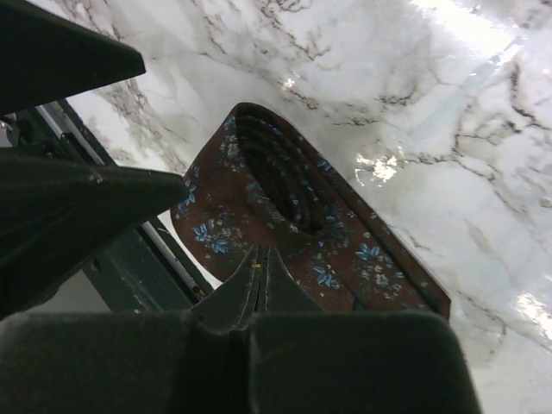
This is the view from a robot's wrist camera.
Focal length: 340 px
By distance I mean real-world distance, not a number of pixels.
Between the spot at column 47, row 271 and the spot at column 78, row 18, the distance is 0.28 metres.
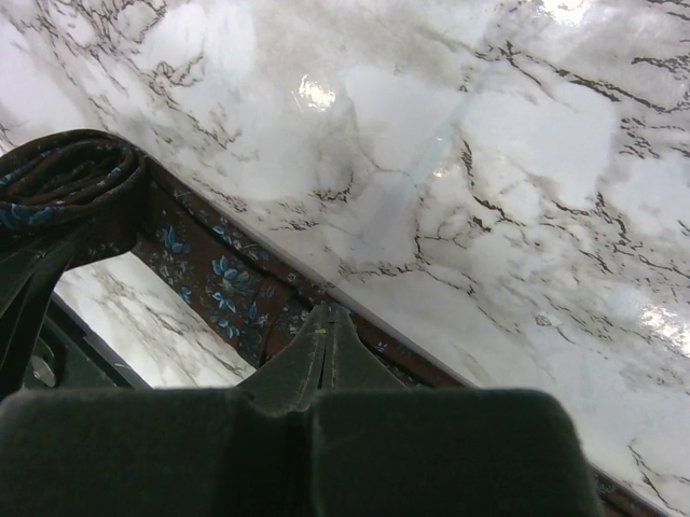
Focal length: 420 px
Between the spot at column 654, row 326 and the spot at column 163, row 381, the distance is 0.26 metres.
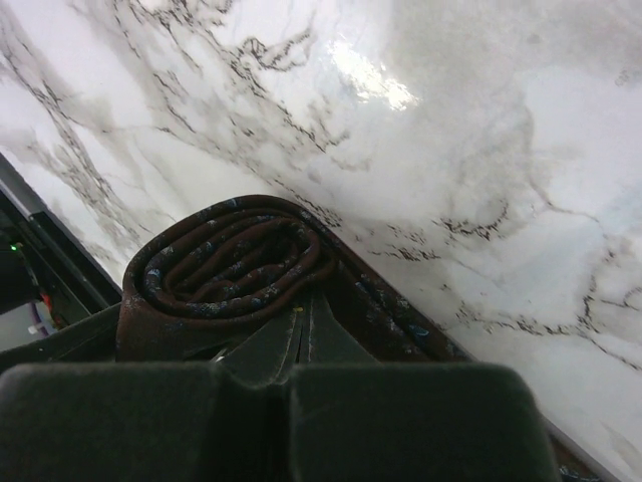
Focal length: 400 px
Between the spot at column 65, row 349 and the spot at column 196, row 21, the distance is 0.12 metres.
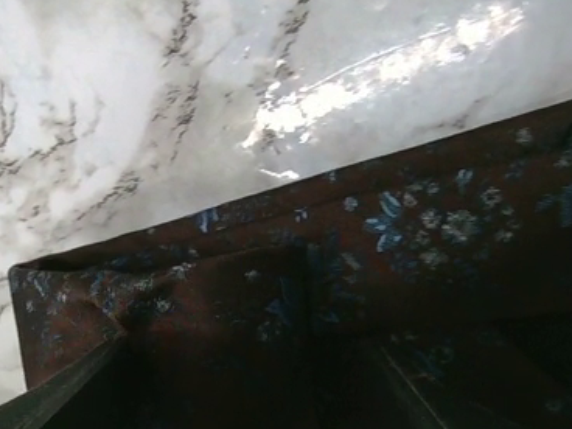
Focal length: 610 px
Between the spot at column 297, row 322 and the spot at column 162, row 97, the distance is 0.08 metres.
